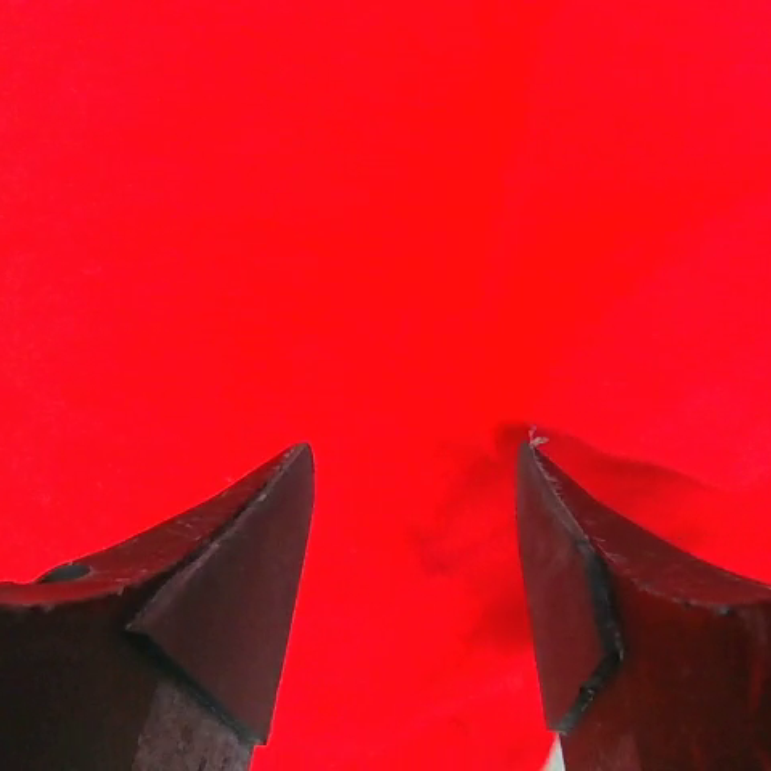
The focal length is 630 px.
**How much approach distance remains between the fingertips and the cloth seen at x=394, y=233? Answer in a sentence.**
The gripper's remaining advance to be level with the cloth seen at x=394, y=233 is 0.063 metres.

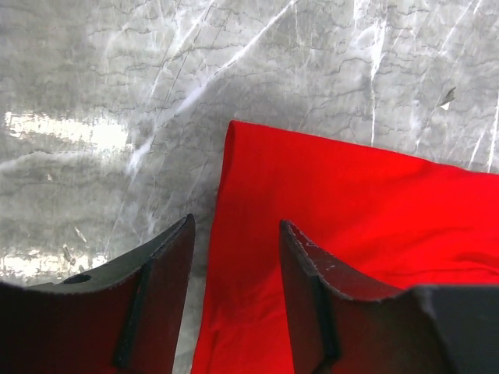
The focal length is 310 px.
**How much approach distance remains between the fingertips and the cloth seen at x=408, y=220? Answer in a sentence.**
The gripper's remaining advance to be level with the cloth seen at x=408, y=220 is 0.026 metres.

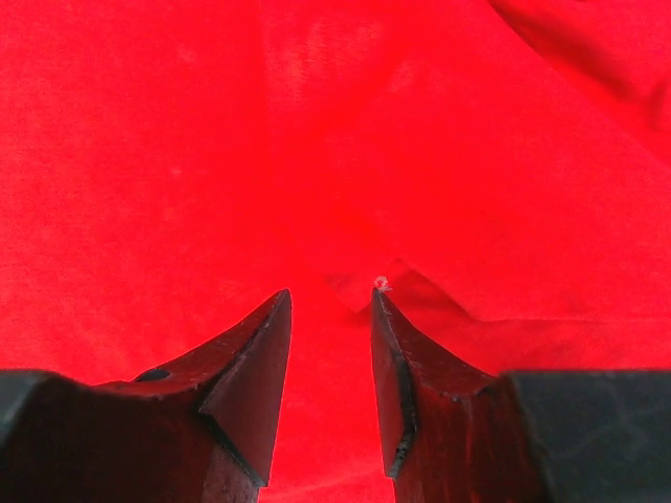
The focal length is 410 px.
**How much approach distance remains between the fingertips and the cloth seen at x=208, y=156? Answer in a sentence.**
The gripper's remaining advance to be level with the cloth seen at x=208, y=156 is 0.049 metres.

